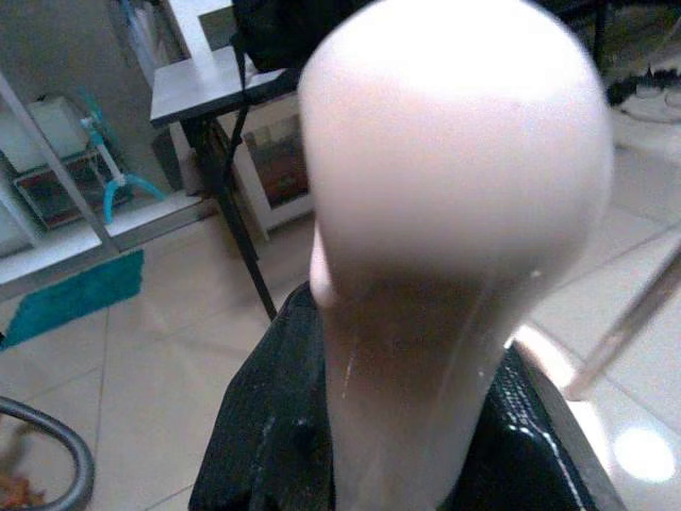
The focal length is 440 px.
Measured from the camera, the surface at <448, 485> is 6 cm away.
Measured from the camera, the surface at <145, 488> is 88 cm away.
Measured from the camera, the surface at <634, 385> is 83 cm away.
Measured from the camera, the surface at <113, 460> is 95 cm away.
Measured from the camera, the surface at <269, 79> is 72 cm away.
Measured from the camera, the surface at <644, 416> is 79 cm away.
